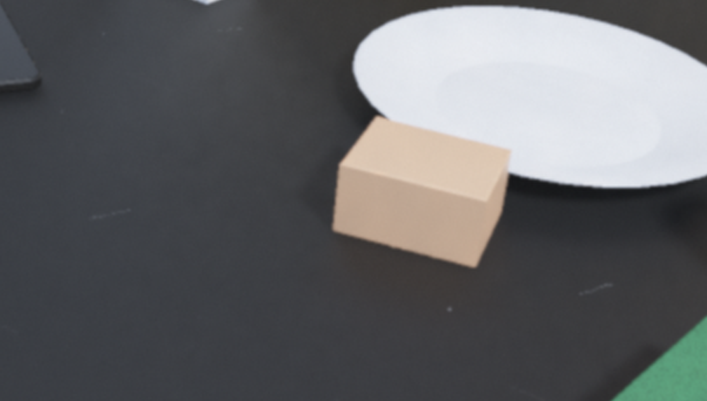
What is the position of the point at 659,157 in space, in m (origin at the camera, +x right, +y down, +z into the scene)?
(0.196, -0.028, 0.759)

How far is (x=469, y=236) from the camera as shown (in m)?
0.633

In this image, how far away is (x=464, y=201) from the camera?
0.625 meters

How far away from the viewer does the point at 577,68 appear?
875mm

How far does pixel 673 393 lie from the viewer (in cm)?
49.9

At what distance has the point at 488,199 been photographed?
2.051 feet

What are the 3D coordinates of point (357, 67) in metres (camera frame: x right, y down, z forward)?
(0.003, -0.087, 0.793)

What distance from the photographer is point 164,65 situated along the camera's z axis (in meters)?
0.819

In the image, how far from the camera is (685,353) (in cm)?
52.5

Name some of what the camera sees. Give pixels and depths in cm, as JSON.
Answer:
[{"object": "plate", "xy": [556, 95], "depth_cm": 83.3}, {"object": "block", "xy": [422, 190], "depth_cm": 63.0}]

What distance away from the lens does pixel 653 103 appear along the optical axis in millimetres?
834
